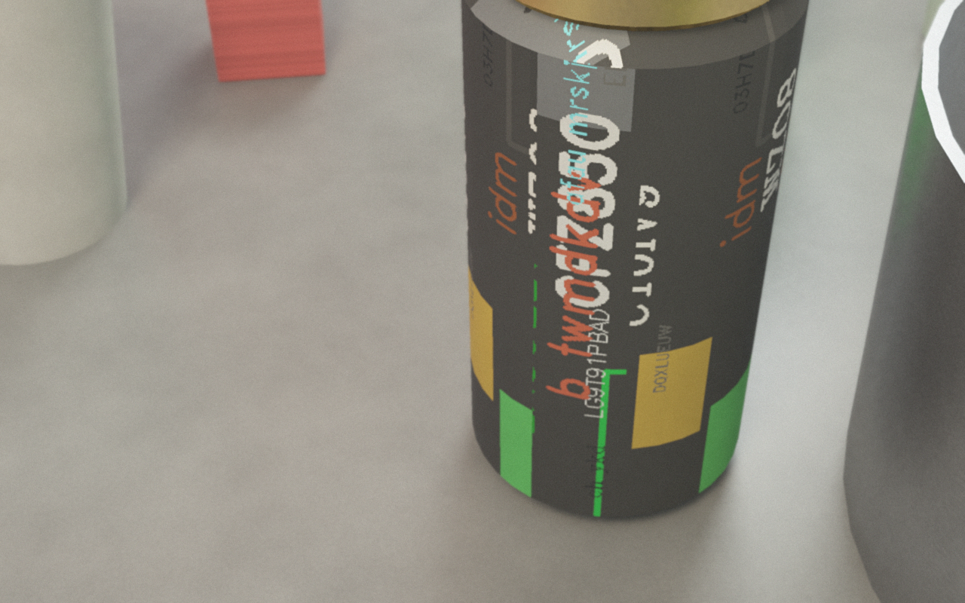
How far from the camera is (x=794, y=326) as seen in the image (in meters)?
0.38

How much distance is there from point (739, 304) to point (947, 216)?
0.182 ft

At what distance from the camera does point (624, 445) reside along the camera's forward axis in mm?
306

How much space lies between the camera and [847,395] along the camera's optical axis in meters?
0.36

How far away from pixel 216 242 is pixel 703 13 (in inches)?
8.58

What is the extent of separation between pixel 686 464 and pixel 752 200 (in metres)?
0.07

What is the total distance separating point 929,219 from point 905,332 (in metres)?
0.03

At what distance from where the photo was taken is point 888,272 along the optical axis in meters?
0.29

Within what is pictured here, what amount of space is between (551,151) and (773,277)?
16.1 centimetres

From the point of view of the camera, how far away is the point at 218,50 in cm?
47.9

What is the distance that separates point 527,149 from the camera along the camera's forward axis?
26.2cm

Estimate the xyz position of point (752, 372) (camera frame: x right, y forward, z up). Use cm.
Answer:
(7.5, 36.9, -2.0)

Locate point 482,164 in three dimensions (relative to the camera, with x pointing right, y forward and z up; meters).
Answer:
(0.000, 0.278, 0.029)

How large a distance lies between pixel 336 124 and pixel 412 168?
0.04m

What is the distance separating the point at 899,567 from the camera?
0.30m

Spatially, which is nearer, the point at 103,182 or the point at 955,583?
the point at 955,583

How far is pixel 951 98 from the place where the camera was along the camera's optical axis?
31.5cm

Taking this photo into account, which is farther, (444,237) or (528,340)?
(444,237)

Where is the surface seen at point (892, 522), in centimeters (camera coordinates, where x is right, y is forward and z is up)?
(9.1, 29.5, -4.9)

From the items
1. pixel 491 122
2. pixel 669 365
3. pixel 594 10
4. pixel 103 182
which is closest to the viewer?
pixel 594 10

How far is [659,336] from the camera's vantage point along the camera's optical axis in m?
0.28

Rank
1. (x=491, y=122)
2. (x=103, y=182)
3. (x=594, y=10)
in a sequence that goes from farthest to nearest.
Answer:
(x=103, y=182), (x=491, y=122), (x=594, y=10)

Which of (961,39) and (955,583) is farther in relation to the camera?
(961,39)
